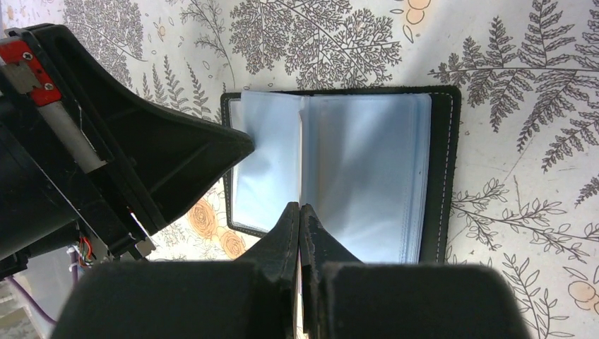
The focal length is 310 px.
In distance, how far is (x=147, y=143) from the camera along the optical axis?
6.02 inches

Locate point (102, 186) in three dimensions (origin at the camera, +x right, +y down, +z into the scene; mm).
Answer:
(-87, 6, 132)

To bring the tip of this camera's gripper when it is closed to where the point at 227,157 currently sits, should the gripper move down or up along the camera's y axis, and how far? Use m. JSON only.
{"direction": "up", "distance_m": 0.028}

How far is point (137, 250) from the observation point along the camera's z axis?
0.446 feet

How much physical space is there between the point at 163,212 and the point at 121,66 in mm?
204

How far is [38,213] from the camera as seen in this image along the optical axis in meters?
0.12

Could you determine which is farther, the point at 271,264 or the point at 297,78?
the point at 297,78

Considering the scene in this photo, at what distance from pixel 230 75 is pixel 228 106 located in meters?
0.02

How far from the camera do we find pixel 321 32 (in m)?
0.17

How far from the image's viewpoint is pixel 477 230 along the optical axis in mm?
149

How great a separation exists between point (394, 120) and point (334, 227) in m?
0.07

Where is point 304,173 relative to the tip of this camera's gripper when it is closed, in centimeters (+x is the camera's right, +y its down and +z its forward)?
(0.2, -1.8, 3.7)

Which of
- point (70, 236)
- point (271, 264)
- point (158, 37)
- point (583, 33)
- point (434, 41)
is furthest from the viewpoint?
point (70, 236)

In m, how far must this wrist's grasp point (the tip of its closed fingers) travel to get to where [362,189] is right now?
0.04

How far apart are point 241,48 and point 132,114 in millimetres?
95

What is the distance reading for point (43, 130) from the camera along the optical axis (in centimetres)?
10.5

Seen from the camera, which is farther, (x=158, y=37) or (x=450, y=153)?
(x=158, y=37)

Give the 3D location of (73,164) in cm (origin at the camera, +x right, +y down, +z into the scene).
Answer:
(-8.6, -0.3, 11.4)

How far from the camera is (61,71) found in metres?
0.11

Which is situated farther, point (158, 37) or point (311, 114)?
point (158, 37)

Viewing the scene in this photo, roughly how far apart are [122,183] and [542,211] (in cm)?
18.7

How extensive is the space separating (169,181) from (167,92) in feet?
0.42

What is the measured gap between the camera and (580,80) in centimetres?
11.7

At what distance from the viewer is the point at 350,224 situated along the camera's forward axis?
177 mm

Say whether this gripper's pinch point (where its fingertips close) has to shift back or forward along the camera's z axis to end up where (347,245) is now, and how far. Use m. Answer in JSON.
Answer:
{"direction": "forward", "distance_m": 0.031}

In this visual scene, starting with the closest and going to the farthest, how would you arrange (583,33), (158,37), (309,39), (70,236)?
(583,33)
(309,39)
(158,37)
(70,236)

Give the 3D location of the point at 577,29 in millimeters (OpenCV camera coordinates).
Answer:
(105, -55, 115)
